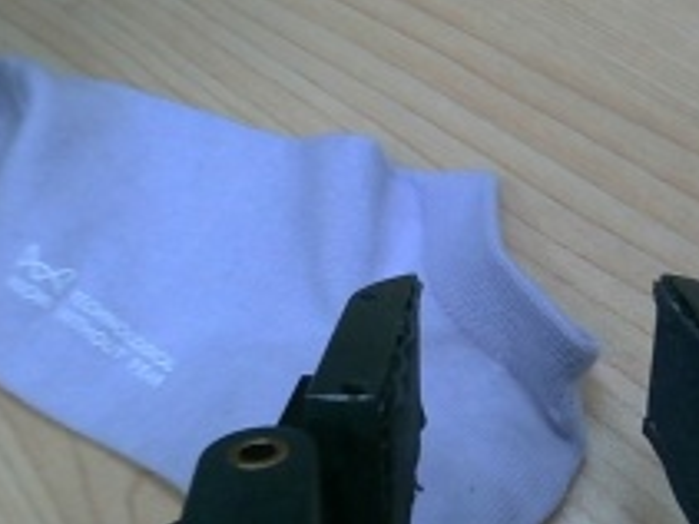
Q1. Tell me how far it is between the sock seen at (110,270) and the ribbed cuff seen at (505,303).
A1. My estimate is 8.8 cm.

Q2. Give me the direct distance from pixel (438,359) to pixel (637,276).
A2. 4.5 cm

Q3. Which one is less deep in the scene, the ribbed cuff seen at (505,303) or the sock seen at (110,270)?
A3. The ribbed cuff sits closer.

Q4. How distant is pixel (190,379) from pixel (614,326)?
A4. Around 8.4 cm.

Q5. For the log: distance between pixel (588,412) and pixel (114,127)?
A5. Just about 13.5 cm.

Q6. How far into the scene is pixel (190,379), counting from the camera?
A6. That's 14.8 cm.

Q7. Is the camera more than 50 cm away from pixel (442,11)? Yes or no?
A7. no

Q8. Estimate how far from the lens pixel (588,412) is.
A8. The camera is 12.7 cm from pixel (588,412).

